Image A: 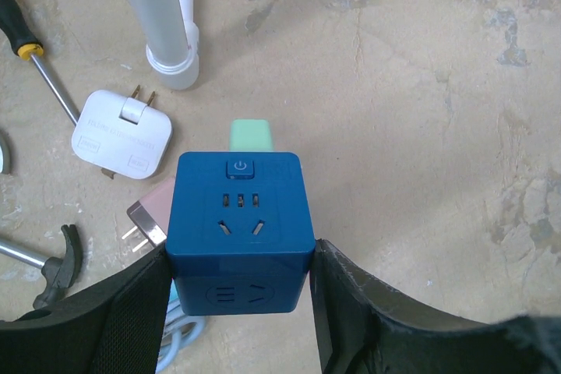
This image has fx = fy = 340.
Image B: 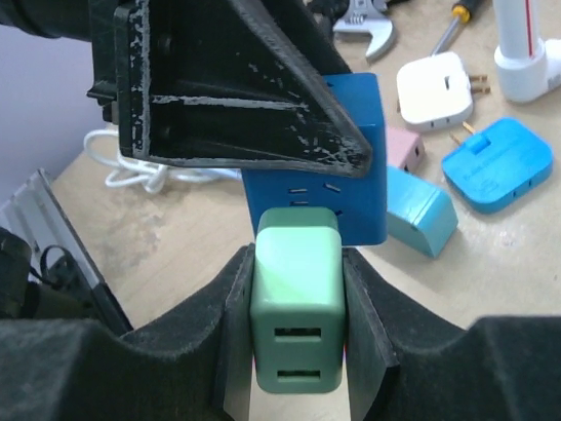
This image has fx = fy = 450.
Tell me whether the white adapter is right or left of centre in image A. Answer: left
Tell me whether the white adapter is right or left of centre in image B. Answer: right
